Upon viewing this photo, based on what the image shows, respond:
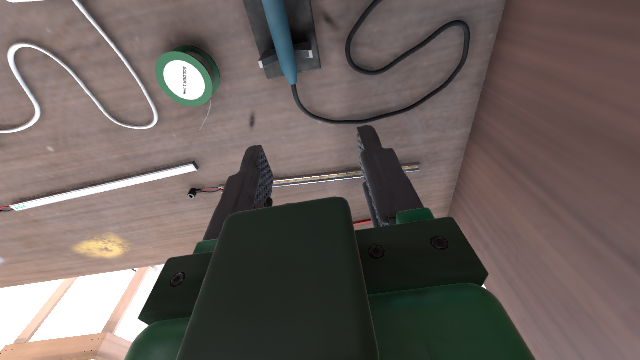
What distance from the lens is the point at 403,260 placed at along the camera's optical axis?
0.064 meters

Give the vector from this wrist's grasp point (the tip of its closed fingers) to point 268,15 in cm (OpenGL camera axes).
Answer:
(-3.6, 11.4, -3.0)

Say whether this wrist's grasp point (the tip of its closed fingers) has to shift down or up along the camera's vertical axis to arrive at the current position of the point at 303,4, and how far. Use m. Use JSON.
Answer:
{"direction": "up", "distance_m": 0.142}

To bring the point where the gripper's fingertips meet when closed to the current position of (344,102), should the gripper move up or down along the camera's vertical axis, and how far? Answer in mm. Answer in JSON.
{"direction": "up", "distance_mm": 76}

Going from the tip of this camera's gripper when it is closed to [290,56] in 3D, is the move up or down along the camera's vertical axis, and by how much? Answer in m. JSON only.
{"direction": "up", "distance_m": 0.092}

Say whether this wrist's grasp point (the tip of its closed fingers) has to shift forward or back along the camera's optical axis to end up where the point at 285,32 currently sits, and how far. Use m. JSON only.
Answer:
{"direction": "forward", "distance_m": 0.039}

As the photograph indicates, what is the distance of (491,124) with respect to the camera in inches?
10.77

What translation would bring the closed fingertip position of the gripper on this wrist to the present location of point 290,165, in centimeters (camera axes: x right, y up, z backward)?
(-3.7, 0.3, -18.1)

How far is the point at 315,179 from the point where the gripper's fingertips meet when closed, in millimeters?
199

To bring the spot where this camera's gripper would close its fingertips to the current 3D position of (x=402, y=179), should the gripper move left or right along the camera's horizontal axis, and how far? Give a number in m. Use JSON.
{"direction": "right", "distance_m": 0.041}

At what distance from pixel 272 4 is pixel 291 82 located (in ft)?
0.202

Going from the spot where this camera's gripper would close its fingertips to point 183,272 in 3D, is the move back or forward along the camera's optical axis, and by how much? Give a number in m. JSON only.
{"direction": "back", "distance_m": 0.084}

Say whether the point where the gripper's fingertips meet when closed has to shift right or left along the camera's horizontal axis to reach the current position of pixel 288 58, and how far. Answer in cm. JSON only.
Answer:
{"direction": "left", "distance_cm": 2.3}

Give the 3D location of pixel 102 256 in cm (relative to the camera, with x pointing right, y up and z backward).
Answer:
(-42.5, -15.0, -45.8)

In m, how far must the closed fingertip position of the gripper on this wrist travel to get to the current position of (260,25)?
0.152

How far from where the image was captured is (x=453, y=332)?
1.94 inches

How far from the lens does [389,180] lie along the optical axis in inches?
4.03

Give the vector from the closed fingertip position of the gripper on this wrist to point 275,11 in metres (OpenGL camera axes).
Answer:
(-0.030, 0.115, -0.027)
